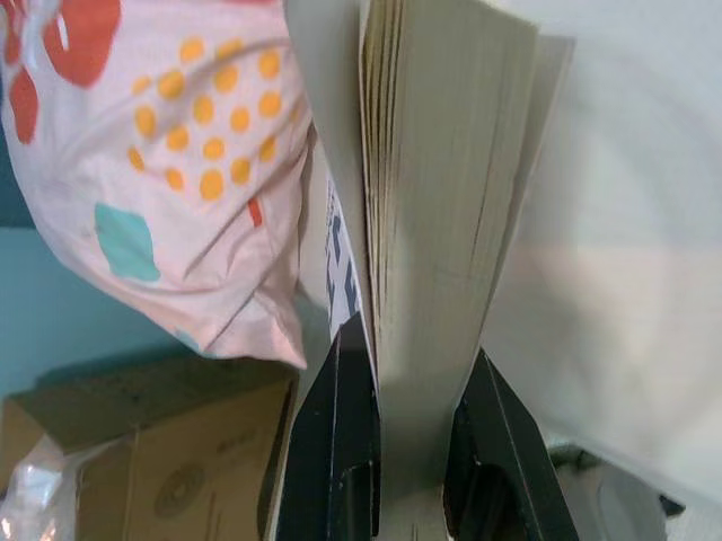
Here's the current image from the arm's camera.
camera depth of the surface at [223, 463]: 84.1 cm
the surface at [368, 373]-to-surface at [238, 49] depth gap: 19.0 cm
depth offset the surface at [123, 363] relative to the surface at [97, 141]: 60.6 cm
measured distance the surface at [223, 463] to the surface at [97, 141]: 73.1 cm
